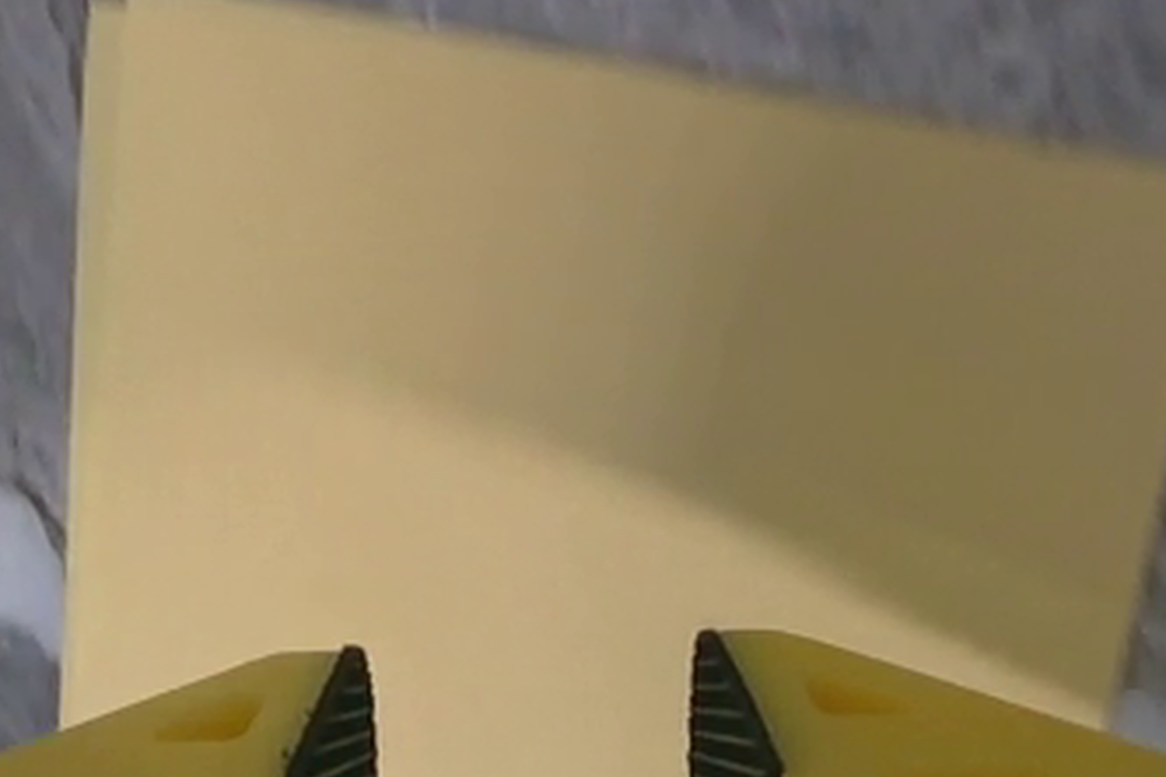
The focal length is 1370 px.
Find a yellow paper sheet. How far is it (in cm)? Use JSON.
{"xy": [505, 369], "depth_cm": 11.6}
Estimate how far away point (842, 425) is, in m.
0.105
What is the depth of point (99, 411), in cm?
13.6
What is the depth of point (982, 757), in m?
0.072
